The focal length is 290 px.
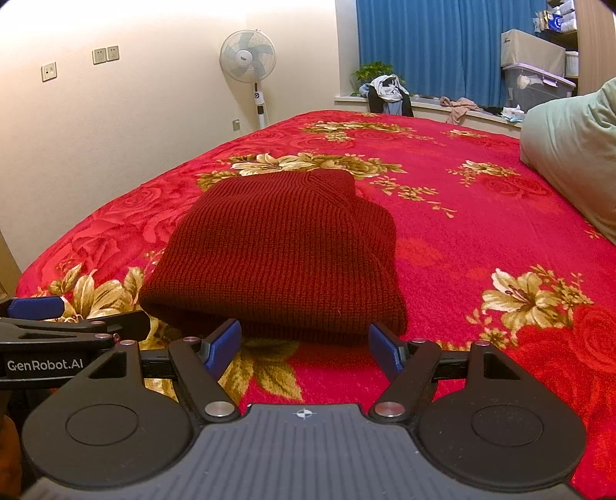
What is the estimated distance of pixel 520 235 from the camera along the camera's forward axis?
0.42m

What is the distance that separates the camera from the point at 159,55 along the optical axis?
1.29 m

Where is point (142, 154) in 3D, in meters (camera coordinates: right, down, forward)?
(-0.981, -0.624, 1.460)

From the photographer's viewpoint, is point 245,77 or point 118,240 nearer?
point 118,240

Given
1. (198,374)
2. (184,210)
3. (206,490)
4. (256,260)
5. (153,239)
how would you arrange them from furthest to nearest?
(184,210), (153,239), (256,260), (198,374), (206,490)

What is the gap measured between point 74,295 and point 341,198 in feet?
1.39

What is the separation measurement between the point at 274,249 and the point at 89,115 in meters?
1.52

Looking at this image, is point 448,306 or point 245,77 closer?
point 448,306

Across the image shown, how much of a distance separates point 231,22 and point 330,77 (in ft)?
3.12

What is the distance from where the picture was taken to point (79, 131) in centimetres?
102.9

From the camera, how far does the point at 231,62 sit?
1723 millimetres

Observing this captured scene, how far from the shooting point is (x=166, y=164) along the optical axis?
5.456 feet

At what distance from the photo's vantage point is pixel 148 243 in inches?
17.46

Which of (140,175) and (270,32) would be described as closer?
(140,175)

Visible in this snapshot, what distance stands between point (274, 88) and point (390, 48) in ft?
3.82

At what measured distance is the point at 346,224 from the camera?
29.1cm

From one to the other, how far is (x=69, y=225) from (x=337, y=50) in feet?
6.92

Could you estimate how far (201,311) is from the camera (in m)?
0.25

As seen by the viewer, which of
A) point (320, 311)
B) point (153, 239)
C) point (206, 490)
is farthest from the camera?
point (153, 239)

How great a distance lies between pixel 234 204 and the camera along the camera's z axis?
0.32 m

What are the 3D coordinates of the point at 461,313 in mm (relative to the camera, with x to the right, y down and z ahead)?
(176, 62, 288)

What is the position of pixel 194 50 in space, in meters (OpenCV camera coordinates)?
(-0.765, -1.436, 1.504)

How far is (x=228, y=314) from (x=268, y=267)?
0.06 m
